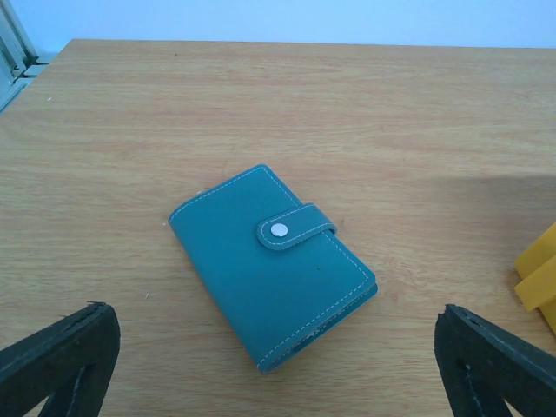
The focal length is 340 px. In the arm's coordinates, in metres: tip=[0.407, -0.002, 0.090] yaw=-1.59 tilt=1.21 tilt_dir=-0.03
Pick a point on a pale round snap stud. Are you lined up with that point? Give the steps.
Pale round snap stud: at (279, 229)
Going straight down, the gripper lands at: (271, 400)
Offset right in the picture ≈ 0.002 m
Offset up in the picture ≈ 0.076 m
Picture right, in the arm's axes = (cos(yaw), sin(yaw)) = (cos(-1.59), sin(-1.59)) = (-0.019, -1.000)
Picture up, in the arm's axes = (-sin(yaw), cos(yaw)) = (1.000, -0.019)
Move = offset right × picture right + offset up × picture up = 0.002 × (-0.019, -1.000) + 0.076 × (1.000, -0.019) = (0.076, -0.003) m
Target = tip + move = (0.407, -0.002) + (0.076, -0.003) = (0.483, -0.005) m
Distance to move = √(0.076² + (-0.003)²) = 0.076 m
Lined up (within 0.02 m)? 0.076 ≥ 0.02, so no
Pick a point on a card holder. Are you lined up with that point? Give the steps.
Card holder: at (271, 261)
Going straight down, the gripper lands at: (271, 400)
Offset right in the picture ≈ -0.002 m
Offset up in the picture ≈ 0.060 m
Picture right, in the arm's axes = (cos(yaw), sin(yaw)) = (cos(-1.59), sin(-1.59)) = (-0.019, -1.000)
Picture up, in the arm's axes = (-sin(yaw), cos(yaw)) = (1.000, -0.019)
Move = offset right × picture right + offset up × picture up = -0.002 × (-0.019, -1.000) + 0.060 × (1.000, -0.019) = (0.060, 0.001) m
Target = tip + move = (0.407, -0.002) + (0.060, 0.001) = (0.467, -0.001) m
Distance to move = √(0.060² + 0.001²) = 0.060 m
Lined up (within 0.02 m)? 0.060 ≥ 0.02, so no
